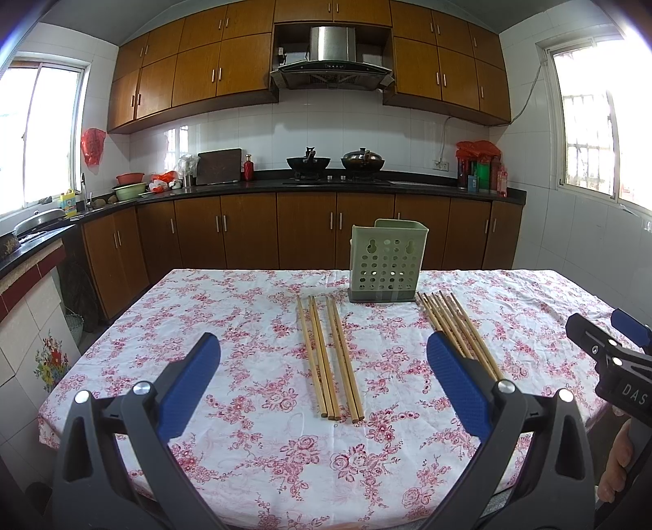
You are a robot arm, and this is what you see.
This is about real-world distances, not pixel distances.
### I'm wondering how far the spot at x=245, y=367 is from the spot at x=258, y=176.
Roughly 191.6 cm in a straight line.

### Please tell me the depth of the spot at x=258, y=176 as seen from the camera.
Estimated at 193.2 cm.

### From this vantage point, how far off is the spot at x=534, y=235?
Its depth is about 139.1 cm.

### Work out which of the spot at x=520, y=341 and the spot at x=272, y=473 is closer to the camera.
The nearer one is the spot at x=272, y=473.

